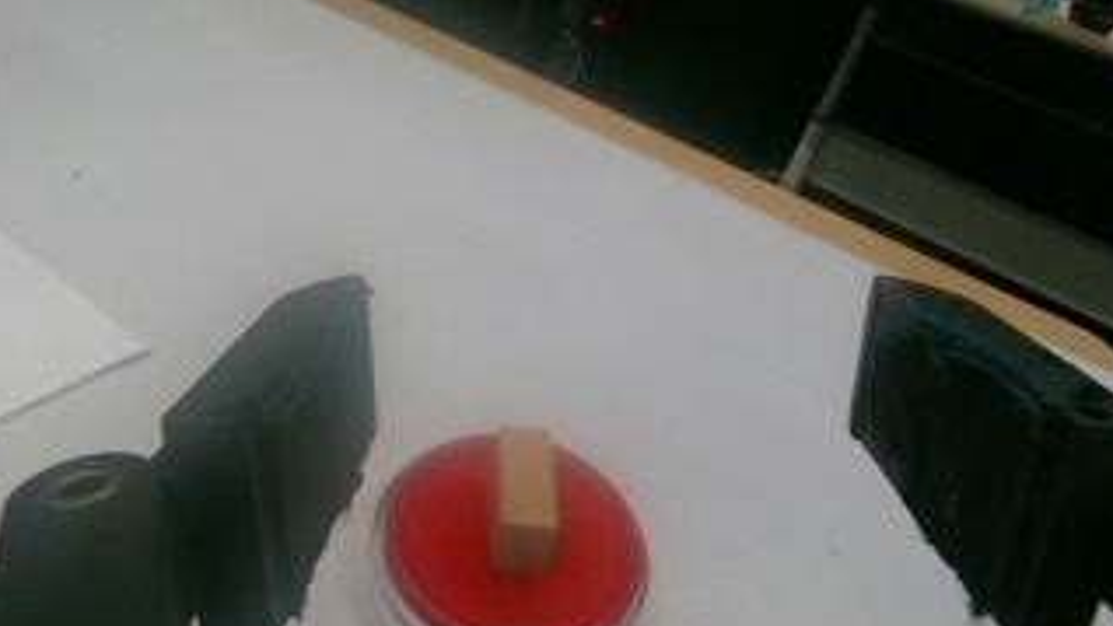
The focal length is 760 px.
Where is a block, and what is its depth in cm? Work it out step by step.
Position in the image: (519, 501)
Edges: (525, 428), (525, 575)
Apparent size = 575 - 428 = 147 px
Actual size: about 4.0 cm
Distance from the camera = focal length * actual size / apparent size = 760 * 4.0 / 147 = 20.7 cm
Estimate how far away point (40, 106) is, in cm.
36.7
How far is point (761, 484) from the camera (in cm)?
28.0
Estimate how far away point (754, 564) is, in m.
0.249
